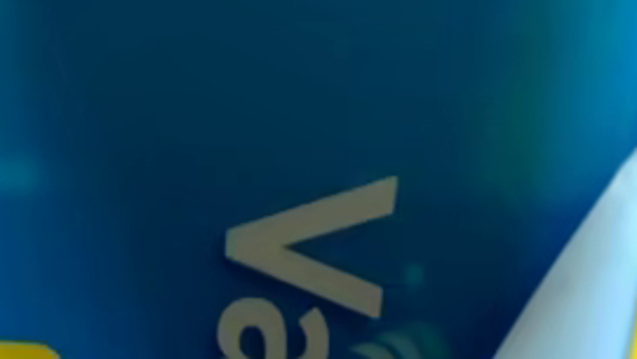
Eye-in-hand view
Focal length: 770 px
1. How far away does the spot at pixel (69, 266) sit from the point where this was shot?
0.052 m
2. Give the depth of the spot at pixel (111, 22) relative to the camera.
0.046 m
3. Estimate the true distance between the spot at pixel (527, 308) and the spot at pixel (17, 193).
0.037 m
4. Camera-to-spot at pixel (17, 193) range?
0.050 m
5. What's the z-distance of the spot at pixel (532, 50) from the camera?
0.051 m
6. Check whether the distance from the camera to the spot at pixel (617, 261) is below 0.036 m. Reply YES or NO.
NO
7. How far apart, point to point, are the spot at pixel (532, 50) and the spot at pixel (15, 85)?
0.033 m
